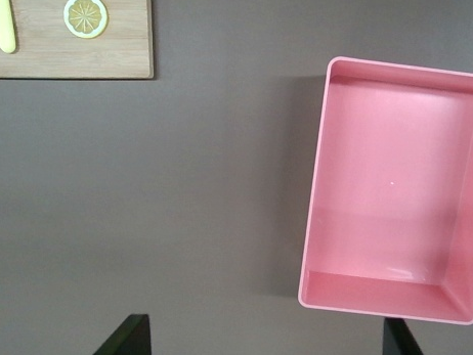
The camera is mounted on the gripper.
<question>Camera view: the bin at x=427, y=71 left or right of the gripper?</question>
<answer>right</answer>
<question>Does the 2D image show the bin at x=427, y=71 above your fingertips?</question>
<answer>yes</answer>
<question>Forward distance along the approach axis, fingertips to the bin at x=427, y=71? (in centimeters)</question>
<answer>33.4 cm</answer>
